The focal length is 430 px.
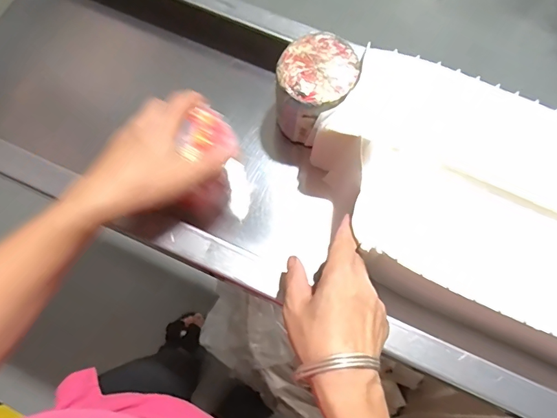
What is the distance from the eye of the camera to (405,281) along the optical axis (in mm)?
673

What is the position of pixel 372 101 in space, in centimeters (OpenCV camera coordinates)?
(9.2, -10.6, 41.9)

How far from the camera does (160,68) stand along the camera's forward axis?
72.5 cm

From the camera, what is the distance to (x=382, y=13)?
6.716 ft

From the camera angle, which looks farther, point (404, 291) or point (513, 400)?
point (404, 291)

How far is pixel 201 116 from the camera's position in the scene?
41.4cm

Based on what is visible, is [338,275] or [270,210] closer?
[338,275]

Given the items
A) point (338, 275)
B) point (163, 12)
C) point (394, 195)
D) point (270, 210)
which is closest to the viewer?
point (338, 275)

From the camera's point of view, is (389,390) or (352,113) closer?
(352,113)

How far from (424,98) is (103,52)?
49.7 cm

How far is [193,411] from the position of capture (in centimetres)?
44.2

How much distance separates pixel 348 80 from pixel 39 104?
0.474 m

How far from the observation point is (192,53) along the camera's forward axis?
72.8 centimetres

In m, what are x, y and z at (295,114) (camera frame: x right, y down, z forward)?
(0.018, -0.099, 0.450)

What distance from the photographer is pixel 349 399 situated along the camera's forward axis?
11.36 inches

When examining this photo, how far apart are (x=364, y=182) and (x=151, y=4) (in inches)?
18.05

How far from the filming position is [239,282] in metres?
0.411

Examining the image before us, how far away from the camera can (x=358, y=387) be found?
293 mm

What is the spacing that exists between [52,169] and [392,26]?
6.386 ft

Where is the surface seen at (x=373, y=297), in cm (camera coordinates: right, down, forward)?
(7.4, 6.9, 33.2)

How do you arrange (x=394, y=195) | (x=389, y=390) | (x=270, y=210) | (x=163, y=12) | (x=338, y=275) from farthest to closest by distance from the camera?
1. (x=389, y=390)
2. (x=163, y=12)
3. (x=270, y=210)
4. (x=394, y=195)
5. (x=338, y=275)

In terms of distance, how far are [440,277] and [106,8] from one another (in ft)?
1.930
